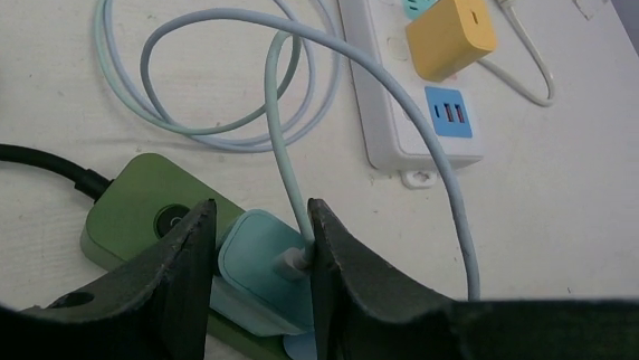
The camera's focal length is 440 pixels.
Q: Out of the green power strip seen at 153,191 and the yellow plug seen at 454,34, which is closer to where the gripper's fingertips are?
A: the green power strip
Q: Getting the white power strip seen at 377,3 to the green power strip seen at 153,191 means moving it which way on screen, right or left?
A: left
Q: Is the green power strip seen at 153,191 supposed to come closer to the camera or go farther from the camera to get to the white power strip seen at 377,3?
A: farther
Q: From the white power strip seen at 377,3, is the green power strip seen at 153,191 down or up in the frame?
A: down
